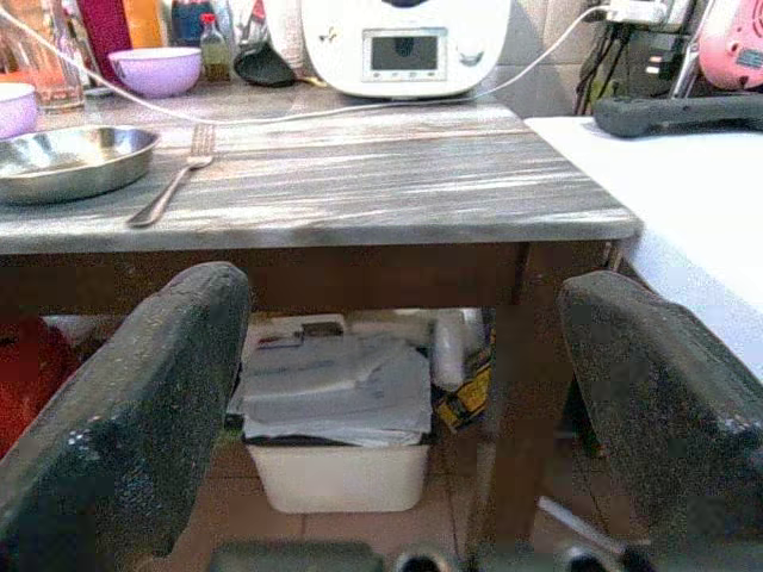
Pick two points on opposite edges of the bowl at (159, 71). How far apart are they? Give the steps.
Actual size: about 12.0 cm
Endpoints: (117, 74), (200, 70)
Size in pixels = sqrt((200 - 117)^2 + (74 - 70)^2) = 83 px
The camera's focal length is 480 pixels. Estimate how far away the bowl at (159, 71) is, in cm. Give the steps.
Depth = focal length * actual size / size in pixels = 480 * 12.0 / 83 = 69.4 cm
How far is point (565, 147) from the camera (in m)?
0.502
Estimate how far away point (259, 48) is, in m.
0.796
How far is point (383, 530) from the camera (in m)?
0.857
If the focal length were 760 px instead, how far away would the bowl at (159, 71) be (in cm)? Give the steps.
Depth = focal length * actual size / size in pixels = 760 * 12.0 / 83 = 109.9 cm
